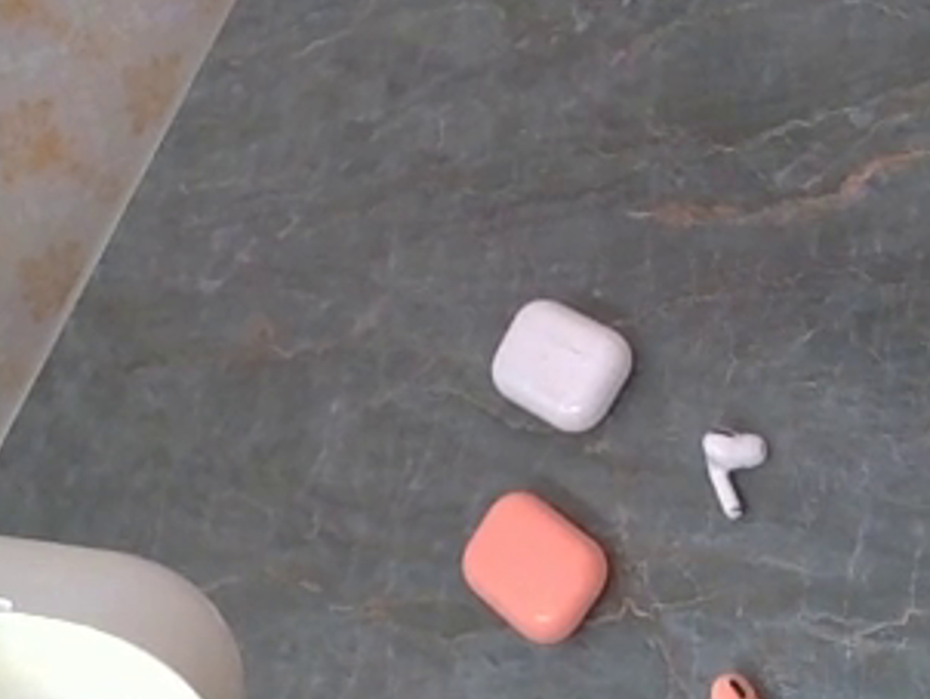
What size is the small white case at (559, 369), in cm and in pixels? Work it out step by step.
Actual span ≈ 4.4 cm
Edge pixels: (536, 416), (585, 317)
Apparent span = √((585 - 536)² + (416 - 317)²) = 110 px
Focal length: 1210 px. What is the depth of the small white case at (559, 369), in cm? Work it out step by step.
Distance = focal length · actual span / apparent span = 1210 · 4.4 / 110 = 48.4 cm
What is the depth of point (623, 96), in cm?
53.2
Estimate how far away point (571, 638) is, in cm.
46.0
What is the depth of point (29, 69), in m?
0.75
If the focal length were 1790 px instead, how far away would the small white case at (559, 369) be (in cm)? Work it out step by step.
Distance = focal length · actual span / apparent span = 1790 · 4.4 / 110 = 71.6 cm
